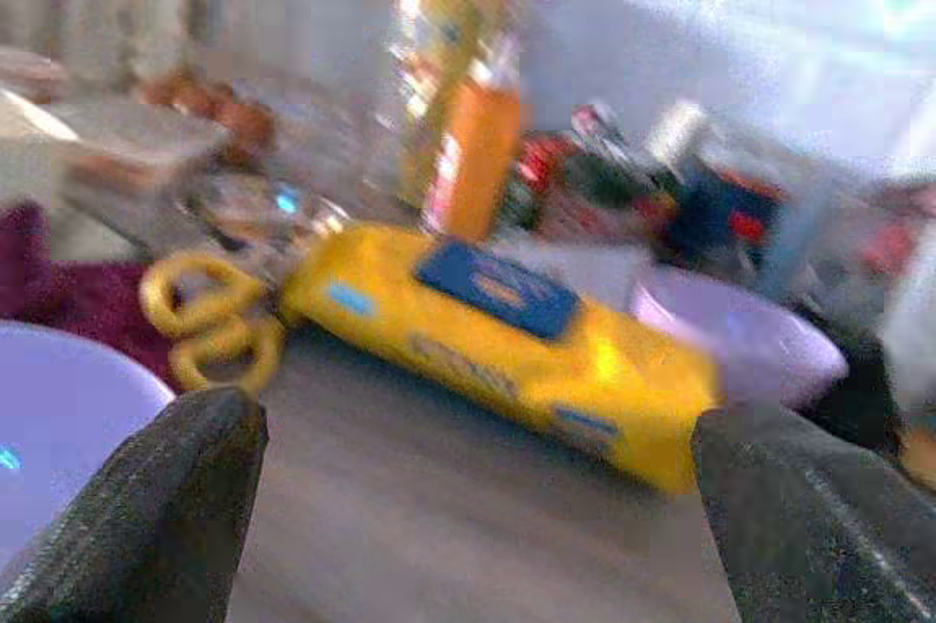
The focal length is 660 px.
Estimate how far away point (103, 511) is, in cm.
6.4
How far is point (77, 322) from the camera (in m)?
0.285
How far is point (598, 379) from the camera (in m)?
0.317
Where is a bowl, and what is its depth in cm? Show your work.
Pixel: (770, 357)
Edges: (640, 280), (820, 395)
Span in pixels = sqrt((820 - 640)^2 + (395 - 280)^2) = 214 px
Real span: about 13.3 cm
Distance = focal length * real span / span in pixels = 660 * 13.3 / 214 = 41.0 cm
